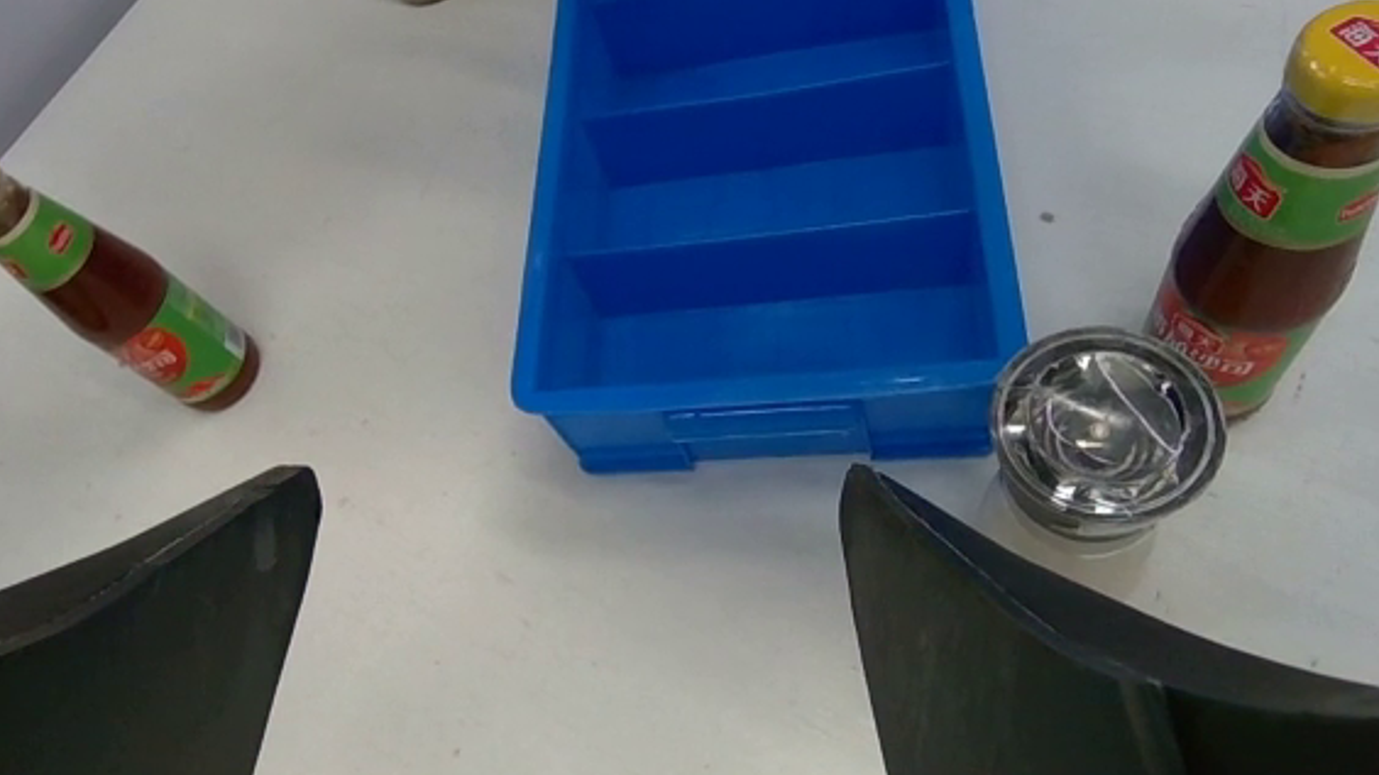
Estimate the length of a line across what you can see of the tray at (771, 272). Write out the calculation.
Actual size ≈ 19.7 cm
Edges: (543, 143), (989, 120)
Size in pixels = √((989 - 543)² + (143 - 120)²) = 447 px
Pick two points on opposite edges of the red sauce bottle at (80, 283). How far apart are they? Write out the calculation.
Actual size ≈ 4.6 cm
Edges: (59, 316), (114, 235)
Size in pixels = √((114 - 59)² + (316 - 235)²) = 98 px
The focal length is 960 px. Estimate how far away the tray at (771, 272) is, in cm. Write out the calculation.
Depth = focal length · actual size / size in pixels = 960 · 19.7 / 447 = 42.3 cm
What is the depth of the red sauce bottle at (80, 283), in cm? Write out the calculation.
Depth = focal length · actual size / size in pixels = 960 · 4.6 / 98 = 45.1 cm
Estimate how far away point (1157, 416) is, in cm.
27.1
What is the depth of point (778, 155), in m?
0.497
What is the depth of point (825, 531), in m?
0.419
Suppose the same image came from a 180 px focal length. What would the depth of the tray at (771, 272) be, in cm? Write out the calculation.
Depth = focal length · actual size / size in pixels = 180 · 19.7 / 447 = 7.9 cm
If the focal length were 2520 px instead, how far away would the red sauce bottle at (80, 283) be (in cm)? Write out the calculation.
Depth = focal length · actual size / size in pixels = 2520 · 4.6 / 98 = 118.3 cm
